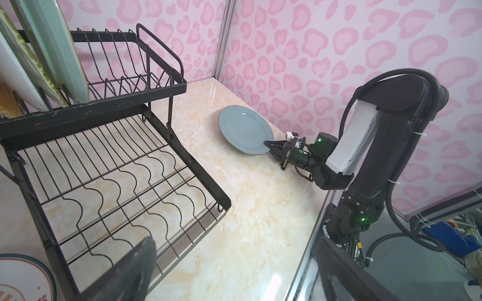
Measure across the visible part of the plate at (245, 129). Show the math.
Actual size ≈ 23.4 cm
Opposite edges: (222, 109), (269, 150)
Size in the image = √((269 - 222)² + (150 - 109)²) = 62 px
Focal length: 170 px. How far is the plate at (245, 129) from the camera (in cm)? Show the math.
Depth = focal length × actual size / size in the image = 170 × 23.4 / 62 = 64.2 cm
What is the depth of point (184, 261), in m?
0.351
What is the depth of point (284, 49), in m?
0.670
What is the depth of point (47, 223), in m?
0.299
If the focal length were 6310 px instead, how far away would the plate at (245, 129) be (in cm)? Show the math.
Depth = focal length × actual size / size in the image = 6310 × 23.4 / 62 = 2381.5 cm
